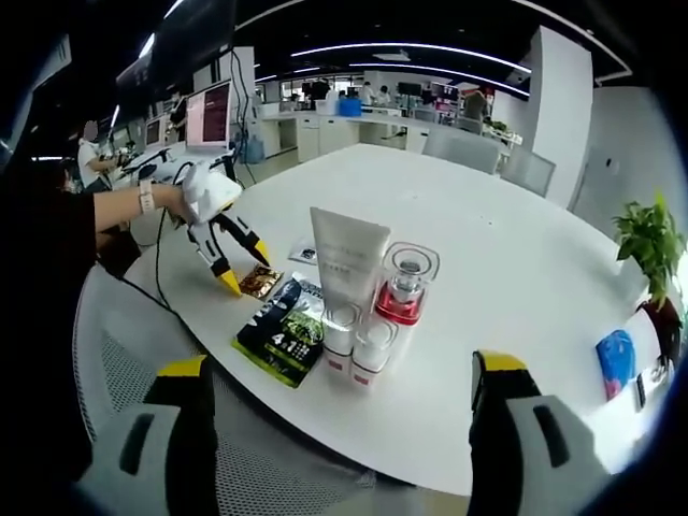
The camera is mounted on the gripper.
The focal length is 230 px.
[request] How far away from the viewer does the surface at column 192, row 268 sit? Report lengths in centimetres. Round it. Say it as you would aloud.
[reply] thirty-eight centimetres
[request] How much more distant from the viewpoint is the surface at column 433, row 235 than the surface at column 519, row 304? Report lengths in centimetres. Round it. Say it as you would aloud.
[reply] fifteen centimetres
[request] nearer the camera? the surface at column 223, row 162 or the surface at column 234, row 424
[reply] the surface at column 234, row 424
[request] Can you tell if the surface at column 305, row 194 is closer to the camera than the surface at column 487, row 329? True or false?
[reply] false
[request] how far is it the surface at column 487, row 329 to the surface at column 192, row 268
Report lengths in centimetres. Round it. Say it as you would aloud.
[reply] fifty-three centimetres
[request] Give an estimate of the distance between the surface at column 305, row 194 and the surface at column 223, row 162. Report lengths in centimetres. Round it. Say it as you would aloud.
[reply] twenty-seven centimetres
